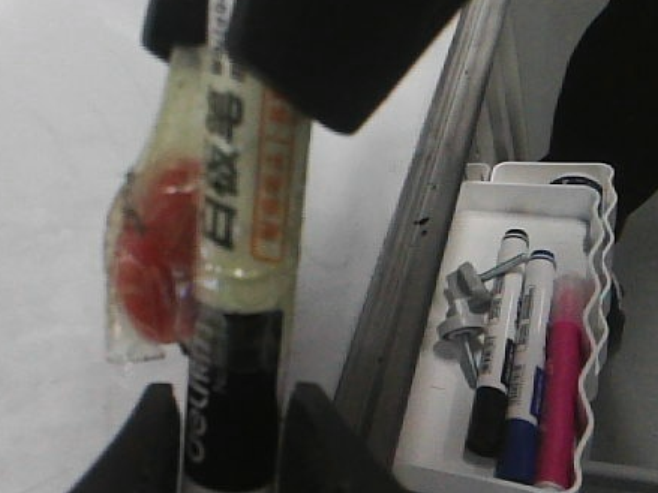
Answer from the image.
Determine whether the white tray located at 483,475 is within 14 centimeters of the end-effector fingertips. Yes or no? no
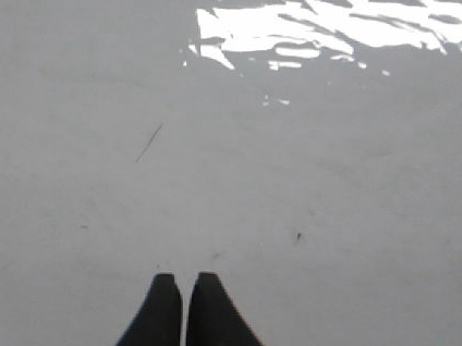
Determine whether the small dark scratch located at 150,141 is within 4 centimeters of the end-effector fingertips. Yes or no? no
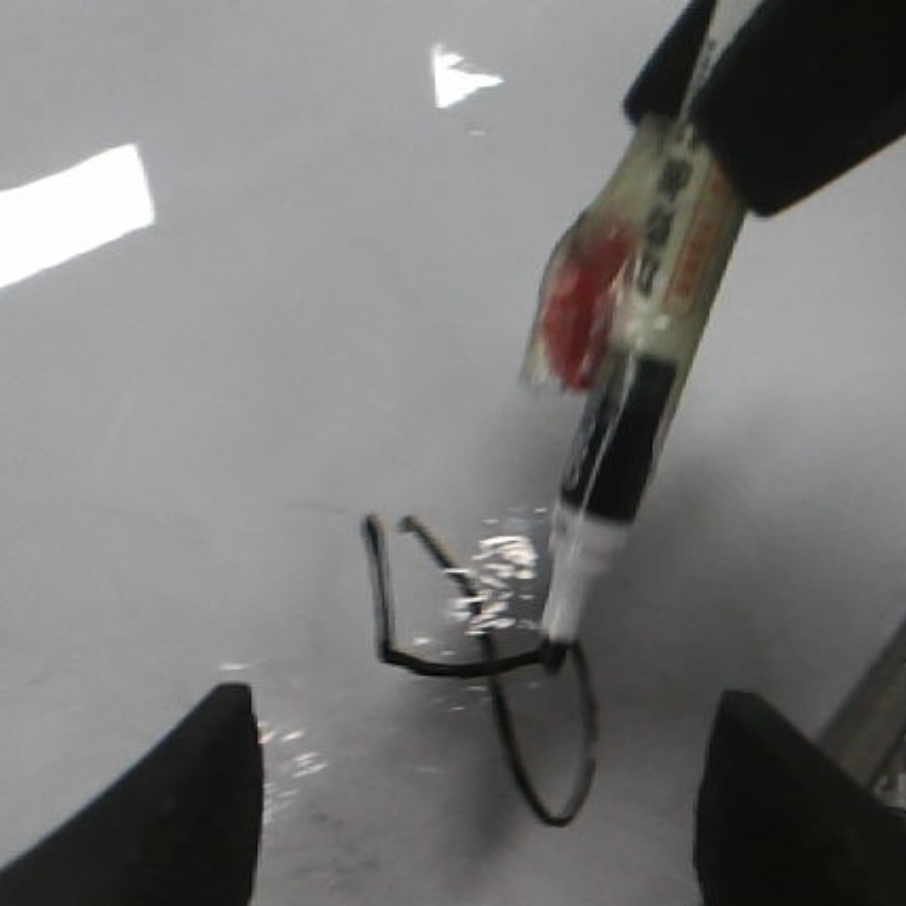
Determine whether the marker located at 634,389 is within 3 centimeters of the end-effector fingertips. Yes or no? no
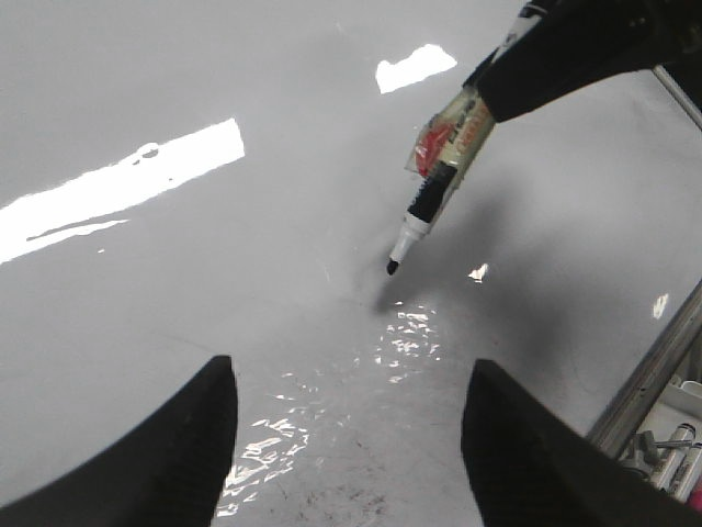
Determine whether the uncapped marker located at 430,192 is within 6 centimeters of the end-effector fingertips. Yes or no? no
